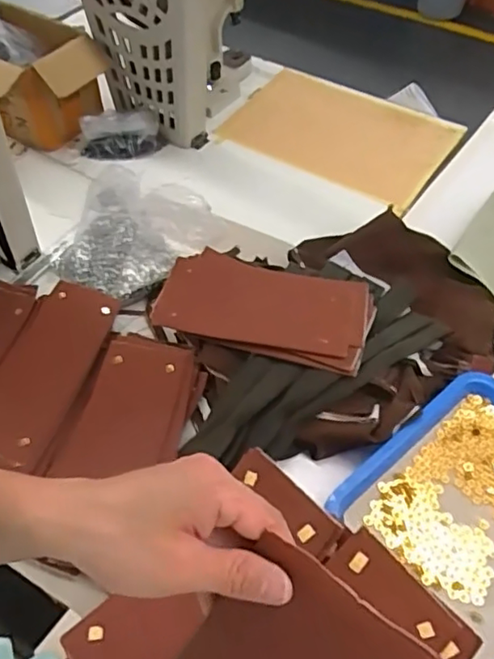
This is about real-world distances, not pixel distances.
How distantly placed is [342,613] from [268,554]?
47 millimetres

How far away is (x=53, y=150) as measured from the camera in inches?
41.16

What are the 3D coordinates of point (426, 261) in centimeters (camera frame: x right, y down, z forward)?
(25.2, -9.8, 84.5)

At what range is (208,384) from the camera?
2.540 ft

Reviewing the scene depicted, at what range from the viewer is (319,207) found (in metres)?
0.906

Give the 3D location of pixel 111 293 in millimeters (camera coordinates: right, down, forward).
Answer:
(-192, -52, 818)

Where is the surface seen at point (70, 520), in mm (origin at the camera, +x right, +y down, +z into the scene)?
(-96, 102, 328)

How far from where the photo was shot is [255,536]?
33.9 cm

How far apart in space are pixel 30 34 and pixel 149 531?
98.1 cm

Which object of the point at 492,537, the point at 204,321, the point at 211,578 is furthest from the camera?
the point at 204,321

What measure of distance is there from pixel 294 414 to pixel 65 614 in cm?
32.4

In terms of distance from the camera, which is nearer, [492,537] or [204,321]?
[492,537]

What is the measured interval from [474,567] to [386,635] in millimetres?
379

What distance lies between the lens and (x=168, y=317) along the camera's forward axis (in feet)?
2.558

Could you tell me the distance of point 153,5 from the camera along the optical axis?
83.8 cm

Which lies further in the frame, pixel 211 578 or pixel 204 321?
pixel 204 321

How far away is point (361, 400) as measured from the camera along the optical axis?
2.411ft

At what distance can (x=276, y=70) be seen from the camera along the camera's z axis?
3.821ft

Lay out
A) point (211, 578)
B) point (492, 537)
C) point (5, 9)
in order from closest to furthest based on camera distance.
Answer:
point (211, 578) < point (492, 537) < point (5, 9)

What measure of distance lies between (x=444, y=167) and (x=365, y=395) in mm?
488

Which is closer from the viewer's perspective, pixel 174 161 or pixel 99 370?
pixel 99 370

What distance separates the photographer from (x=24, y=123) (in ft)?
3.328

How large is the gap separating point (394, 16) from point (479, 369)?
1.934m
